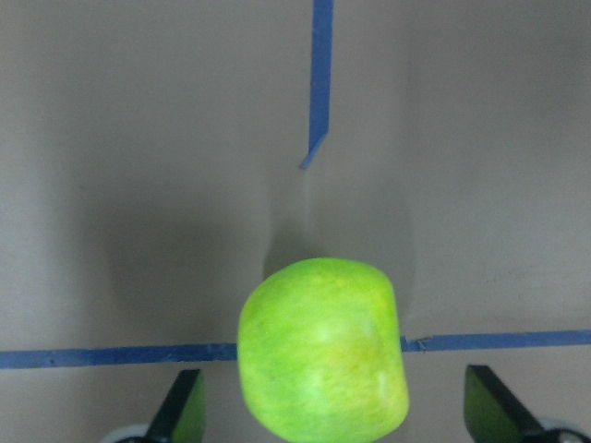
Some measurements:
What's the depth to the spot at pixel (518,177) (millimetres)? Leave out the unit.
242
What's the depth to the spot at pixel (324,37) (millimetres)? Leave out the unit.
218
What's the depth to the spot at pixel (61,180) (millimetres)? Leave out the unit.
215
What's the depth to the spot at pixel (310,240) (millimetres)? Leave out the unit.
235
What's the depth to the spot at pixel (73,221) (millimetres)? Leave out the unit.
219
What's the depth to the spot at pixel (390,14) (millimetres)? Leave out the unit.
220
